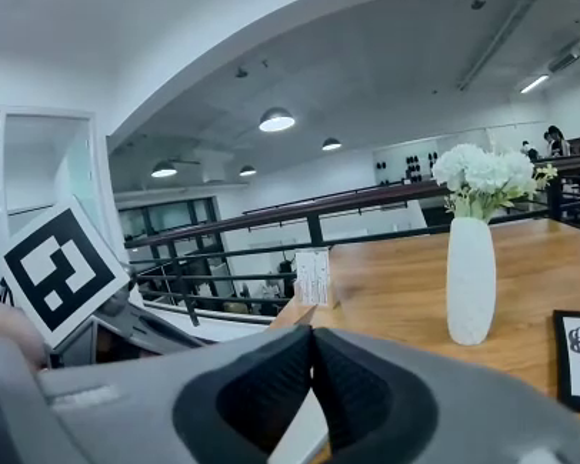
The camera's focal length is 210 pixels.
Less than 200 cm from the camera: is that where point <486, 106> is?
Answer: No
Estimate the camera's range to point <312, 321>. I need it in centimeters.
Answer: About 46.6 cm from the camera.
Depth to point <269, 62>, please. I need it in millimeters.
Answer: Maybe 2817 mm.
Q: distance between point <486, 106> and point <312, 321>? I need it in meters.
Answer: Close to 6.826 m.
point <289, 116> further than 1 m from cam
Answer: Yes
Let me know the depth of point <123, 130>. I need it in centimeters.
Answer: About 189.8 cm.
